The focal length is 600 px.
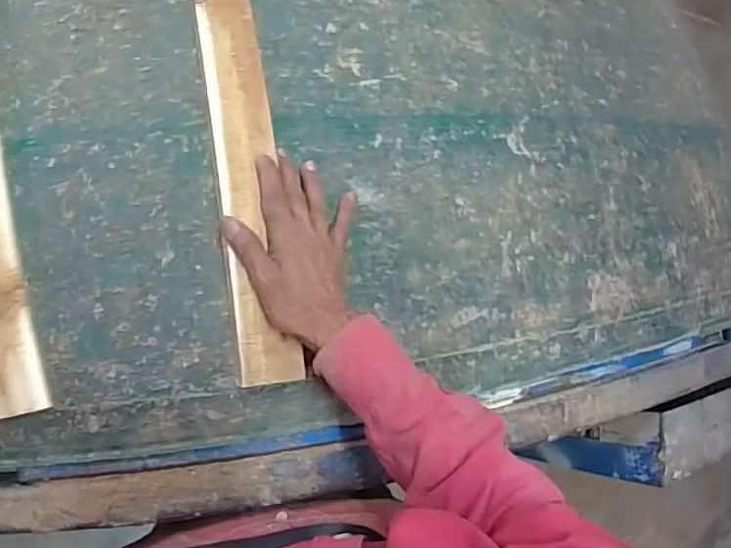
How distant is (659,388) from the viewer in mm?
692

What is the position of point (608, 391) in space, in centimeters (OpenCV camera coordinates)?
(29.4, 13.4, 66.4)

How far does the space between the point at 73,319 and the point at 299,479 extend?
0.823 ft

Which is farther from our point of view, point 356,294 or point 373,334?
point 356,294

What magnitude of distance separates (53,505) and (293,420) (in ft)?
0.754

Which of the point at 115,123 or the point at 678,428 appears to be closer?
the point at 115,123

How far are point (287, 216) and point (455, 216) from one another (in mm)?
195

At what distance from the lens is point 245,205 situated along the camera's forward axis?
518mm

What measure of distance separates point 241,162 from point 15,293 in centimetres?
23.0

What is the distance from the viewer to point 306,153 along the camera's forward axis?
22.68 inches

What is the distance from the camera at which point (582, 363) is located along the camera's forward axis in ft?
2.152

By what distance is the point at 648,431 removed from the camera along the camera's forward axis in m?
0.717

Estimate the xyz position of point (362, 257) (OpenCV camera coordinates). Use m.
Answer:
(-0.003, -0.015, 0.583)

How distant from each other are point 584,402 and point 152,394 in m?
0.470

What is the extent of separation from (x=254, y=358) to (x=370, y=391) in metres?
0.110

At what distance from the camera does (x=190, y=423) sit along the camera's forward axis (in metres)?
0.495

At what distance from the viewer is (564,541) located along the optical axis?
30.0cm

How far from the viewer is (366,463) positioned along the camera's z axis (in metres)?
0.558

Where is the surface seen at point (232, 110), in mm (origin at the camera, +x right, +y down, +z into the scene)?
(-119, -152, 532)

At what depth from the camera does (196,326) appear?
20.23 inches
